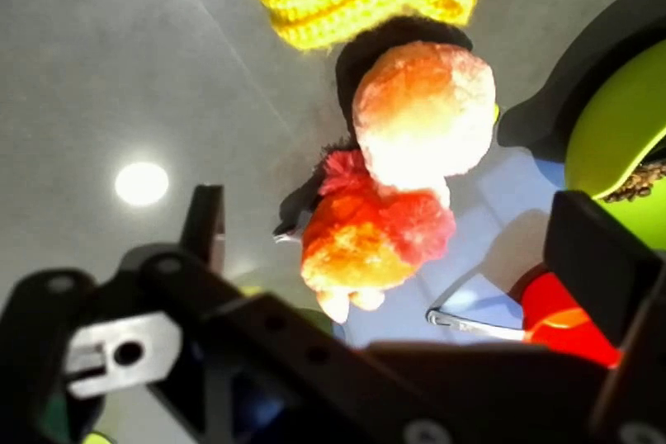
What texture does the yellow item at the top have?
Knitted, ribbed
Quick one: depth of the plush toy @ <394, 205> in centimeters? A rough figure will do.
Around 37 cm.
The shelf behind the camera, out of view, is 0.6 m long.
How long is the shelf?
The shelf is 0.6 m long.
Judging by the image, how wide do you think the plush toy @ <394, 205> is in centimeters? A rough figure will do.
Somewhere near 8 cm.
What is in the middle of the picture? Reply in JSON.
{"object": "plush toy"}
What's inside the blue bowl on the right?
The bowl is green; it holds small brown pieces
